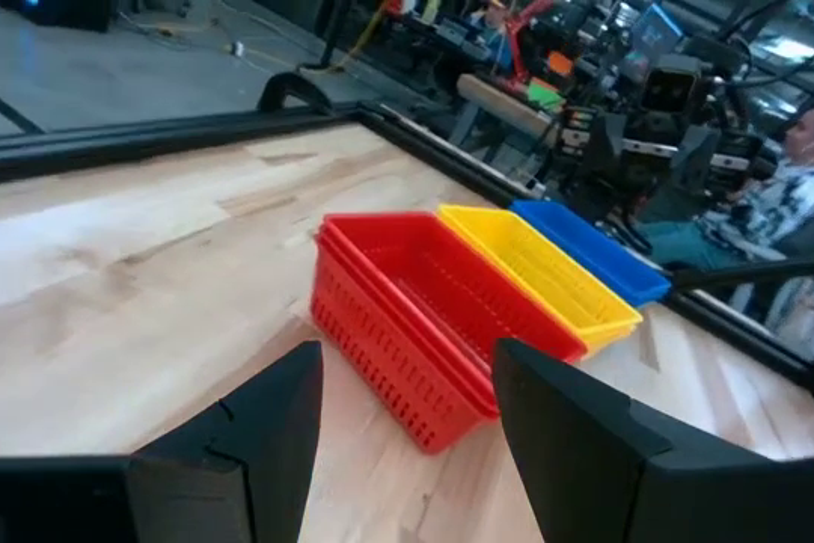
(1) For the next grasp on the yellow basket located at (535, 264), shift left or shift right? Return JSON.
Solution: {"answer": "right"}
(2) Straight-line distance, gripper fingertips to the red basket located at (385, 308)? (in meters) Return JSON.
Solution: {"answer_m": 0.158}
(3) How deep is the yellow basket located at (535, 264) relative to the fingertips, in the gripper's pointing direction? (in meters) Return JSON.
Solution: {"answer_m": 0.309}
